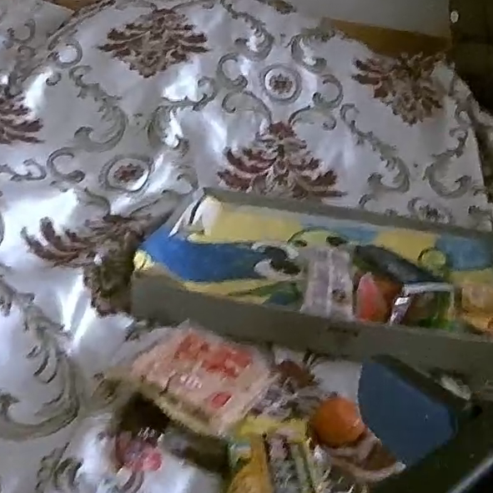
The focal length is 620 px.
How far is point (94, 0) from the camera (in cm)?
123.3
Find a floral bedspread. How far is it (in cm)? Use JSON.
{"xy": [72, 132], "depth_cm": 76.4}
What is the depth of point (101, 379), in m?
0.40
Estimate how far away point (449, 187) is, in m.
0.77
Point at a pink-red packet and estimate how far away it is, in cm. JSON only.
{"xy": [205, 374], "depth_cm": 37.8}
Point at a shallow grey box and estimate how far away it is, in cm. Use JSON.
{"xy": [330, 332], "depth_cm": 44.3}
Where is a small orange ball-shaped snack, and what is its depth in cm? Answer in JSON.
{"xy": [339, 420], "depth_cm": 37.6}
